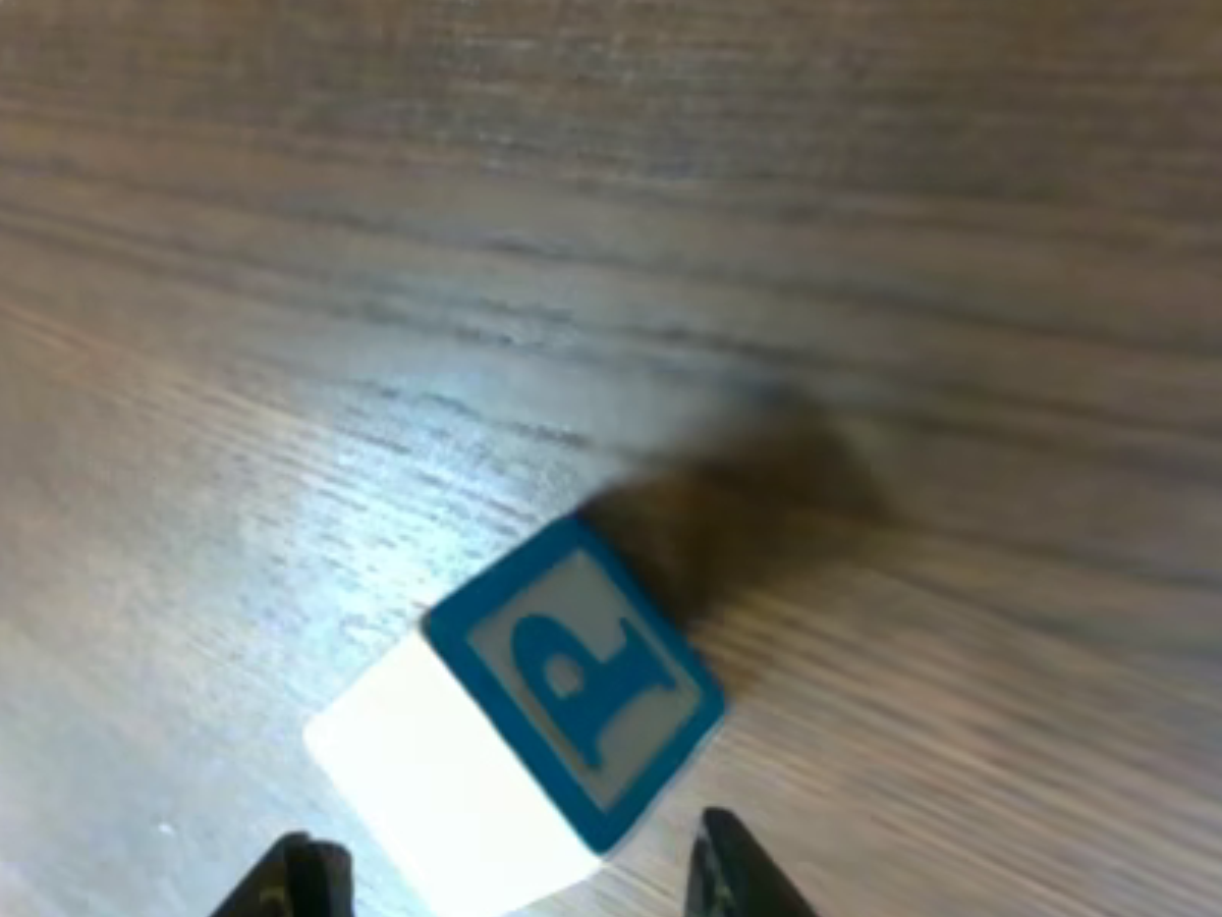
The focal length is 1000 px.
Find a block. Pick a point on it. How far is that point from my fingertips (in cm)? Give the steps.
Where the fingertips would meet: at (472, 886), depth ~ 9.5 cm
Block: at (517, 729), depth ~ 9.6 cm
Forward = object depth - fingertip depth = 9.6 - 9.5 = 0.1 cm
Right of the fingertips ~ 0.4 cm
Down from the fingertips ~ -1.5 cm
Distance = sqrt(forward**2 + right**2 + down**2) = sqrt(0.1**2 + 0.4**2 + (-1.5)**2) = 1.6 cm
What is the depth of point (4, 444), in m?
0.202
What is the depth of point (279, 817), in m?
0.191
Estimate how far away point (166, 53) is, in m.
0.129
